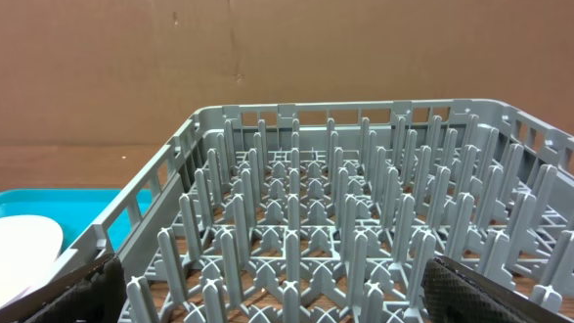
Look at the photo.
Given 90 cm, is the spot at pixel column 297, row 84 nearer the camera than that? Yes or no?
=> Yes
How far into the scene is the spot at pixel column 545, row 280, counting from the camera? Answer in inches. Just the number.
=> 11.7
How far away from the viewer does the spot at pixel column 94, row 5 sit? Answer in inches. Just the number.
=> 21.3
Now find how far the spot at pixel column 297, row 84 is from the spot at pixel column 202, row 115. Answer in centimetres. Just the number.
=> 18.1
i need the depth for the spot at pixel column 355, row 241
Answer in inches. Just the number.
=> 9.8
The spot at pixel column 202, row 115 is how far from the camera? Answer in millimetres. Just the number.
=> 521
